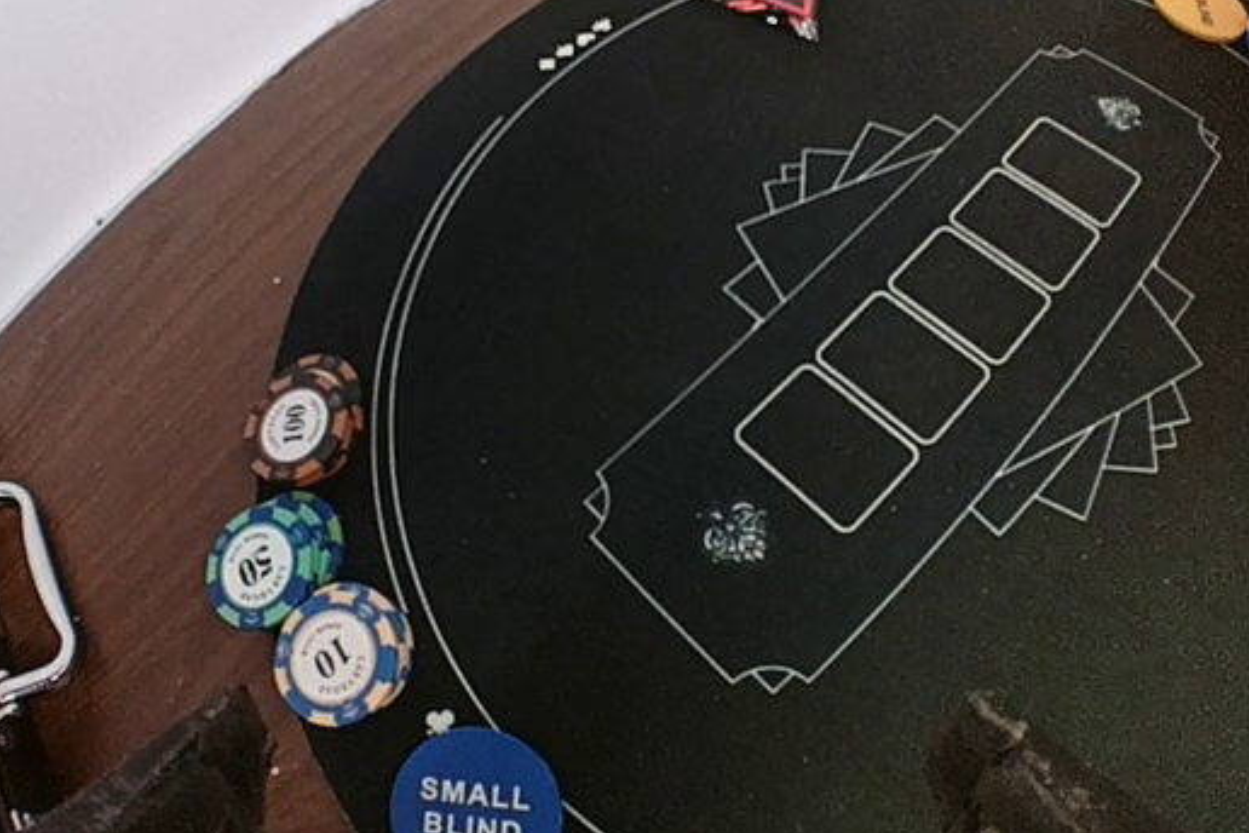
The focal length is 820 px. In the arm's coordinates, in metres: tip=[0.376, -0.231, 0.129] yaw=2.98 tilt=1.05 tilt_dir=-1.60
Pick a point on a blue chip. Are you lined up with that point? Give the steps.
Blue chip: pixel (478, 814)
Going straight down, the gripper lands at: (703, 790)
Error right in the image ≈ -0.059 m
Error up in the image ≈ -0.007 m
Image right, in the arm's axes = (cos(yaw), sin(yaw)) = (cos(2.98), sin(2.98)) = (-0.987, 0.161)
Image up, in the arm's axes = (-sin(yaw), cos(yaw)) = (-0.161, -0.987)
Move = error right × image right + error up × image up = -0.059 × (-0.987, 0.161) + (-0.007) × (-0.161, -0.987) = (0.059, -0.003) m
New position = tip + move = (0.376, -0.231) + (0.059, -0.003) = (0.435, -0.234) m
Distance to move = √(0.059² + (-0.003)²) = 0.059 m
Lined up (within 0.02 m)? 0.059 ≥ 0.02, so no
